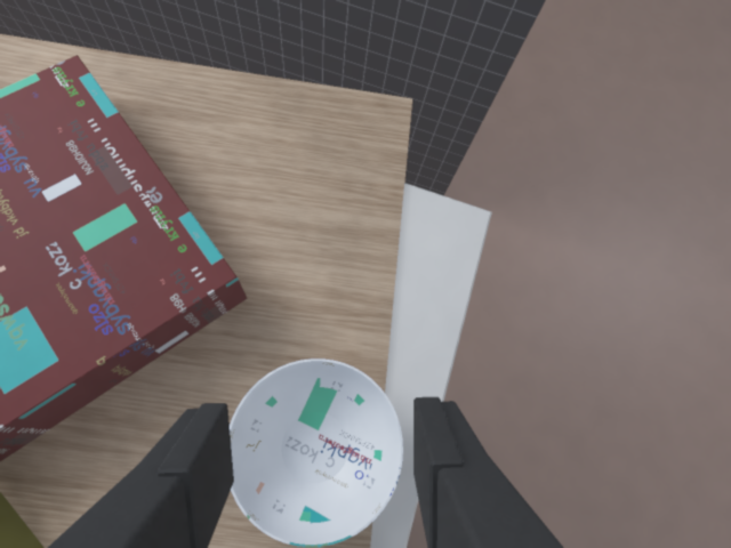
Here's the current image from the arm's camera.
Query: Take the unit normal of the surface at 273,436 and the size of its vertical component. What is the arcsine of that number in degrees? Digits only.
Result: 56
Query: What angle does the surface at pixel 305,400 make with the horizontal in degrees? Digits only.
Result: 36
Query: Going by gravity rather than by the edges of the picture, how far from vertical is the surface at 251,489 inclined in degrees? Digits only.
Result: 34
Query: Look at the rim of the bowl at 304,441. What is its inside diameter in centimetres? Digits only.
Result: 11.4
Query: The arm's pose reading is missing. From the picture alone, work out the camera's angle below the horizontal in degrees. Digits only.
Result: 70
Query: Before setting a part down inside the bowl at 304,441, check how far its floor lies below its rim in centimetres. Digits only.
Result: 4.4
